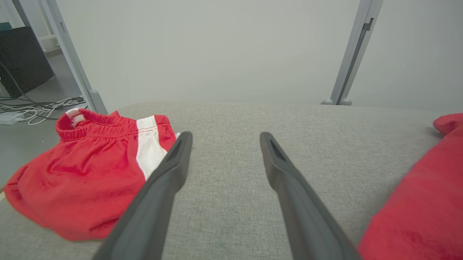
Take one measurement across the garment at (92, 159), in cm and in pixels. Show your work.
Physical size: about 14.6 cm
Opposite edges: (44, 226), (123, 117)
Size in pixels = sqrt((123 - 44)^2 + (226 - 117)^2) = 135 px
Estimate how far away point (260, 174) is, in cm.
20.3
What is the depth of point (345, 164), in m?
0.21
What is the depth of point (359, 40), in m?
0.53
